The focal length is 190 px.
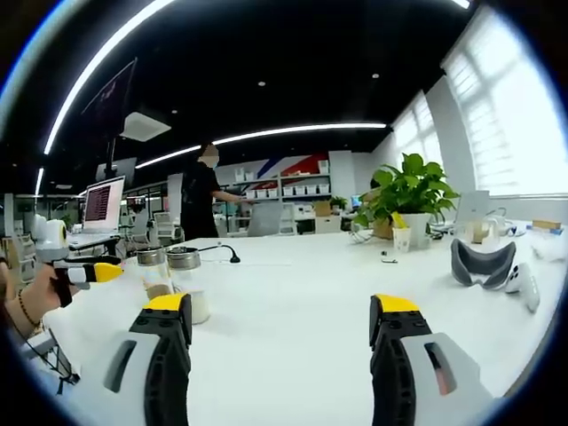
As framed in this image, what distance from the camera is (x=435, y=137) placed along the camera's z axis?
6.402 ft

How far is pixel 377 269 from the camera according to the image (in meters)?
0.444

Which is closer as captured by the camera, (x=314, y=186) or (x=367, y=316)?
(x=367, y=316)

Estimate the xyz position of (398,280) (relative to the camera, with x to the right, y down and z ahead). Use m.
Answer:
(0.264, 0.154, 0.346)

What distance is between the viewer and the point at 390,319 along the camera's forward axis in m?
0.073

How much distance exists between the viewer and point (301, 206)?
3339 mm

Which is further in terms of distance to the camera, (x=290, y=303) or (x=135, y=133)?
(x=135, y=133)

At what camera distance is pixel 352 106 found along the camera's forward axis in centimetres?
287.6

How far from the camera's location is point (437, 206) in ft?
1.725

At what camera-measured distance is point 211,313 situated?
0.284 m

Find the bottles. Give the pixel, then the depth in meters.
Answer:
(182,282), 0.245 meters

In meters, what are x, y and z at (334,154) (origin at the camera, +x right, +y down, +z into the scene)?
(1.502, -1.688, 5.142)

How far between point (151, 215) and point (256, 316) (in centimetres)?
593.0

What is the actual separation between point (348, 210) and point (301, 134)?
2.282 meters

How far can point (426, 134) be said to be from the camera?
218.4 cm

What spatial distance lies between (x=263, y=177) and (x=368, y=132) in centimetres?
321.6

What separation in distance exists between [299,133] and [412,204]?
410.5cm

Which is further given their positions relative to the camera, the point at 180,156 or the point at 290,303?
the point at 180,156
